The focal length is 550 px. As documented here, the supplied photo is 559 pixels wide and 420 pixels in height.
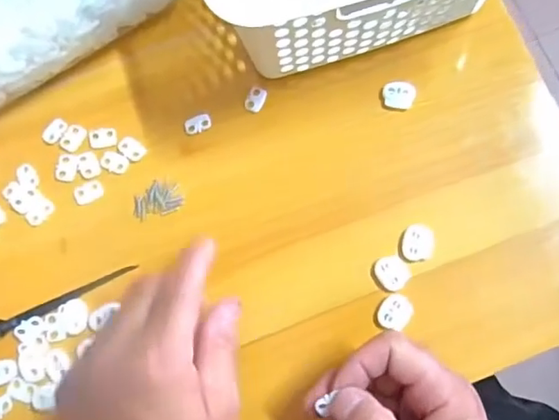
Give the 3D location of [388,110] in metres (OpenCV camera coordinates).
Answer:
(0.079, -0.071, 0.390)

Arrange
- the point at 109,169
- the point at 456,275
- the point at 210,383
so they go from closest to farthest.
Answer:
the point at 210,383, the point at 456,275, the point at 109,169

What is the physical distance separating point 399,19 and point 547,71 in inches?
29.10

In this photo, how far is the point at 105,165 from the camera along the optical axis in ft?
1.315

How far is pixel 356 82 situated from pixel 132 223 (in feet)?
0.614

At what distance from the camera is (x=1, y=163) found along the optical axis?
408 mm

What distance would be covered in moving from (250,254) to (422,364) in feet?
0.467

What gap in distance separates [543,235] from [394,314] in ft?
0.363

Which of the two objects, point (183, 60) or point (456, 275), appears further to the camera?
point (183, 60)

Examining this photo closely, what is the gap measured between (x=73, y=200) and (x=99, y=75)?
9.4cm

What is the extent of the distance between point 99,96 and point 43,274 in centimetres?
13.0

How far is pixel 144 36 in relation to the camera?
0.420 meters

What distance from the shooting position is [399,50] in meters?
0.394

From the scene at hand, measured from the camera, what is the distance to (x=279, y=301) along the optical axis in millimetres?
382

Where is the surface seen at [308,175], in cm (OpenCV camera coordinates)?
(2.1, -2.5, 39.4)

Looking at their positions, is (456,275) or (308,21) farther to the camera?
(456,275)

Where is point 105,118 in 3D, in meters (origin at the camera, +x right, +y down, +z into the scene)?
(-0.125, -0.066, 0.408)

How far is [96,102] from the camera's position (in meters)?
0.411

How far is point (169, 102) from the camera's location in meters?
0.408

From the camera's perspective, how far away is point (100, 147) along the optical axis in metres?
0.404

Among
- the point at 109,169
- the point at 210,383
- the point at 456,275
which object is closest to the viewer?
the point at 210,383

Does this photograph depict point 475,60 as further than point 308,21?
Yes

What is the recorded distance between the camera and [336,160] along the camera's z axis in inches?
15.53
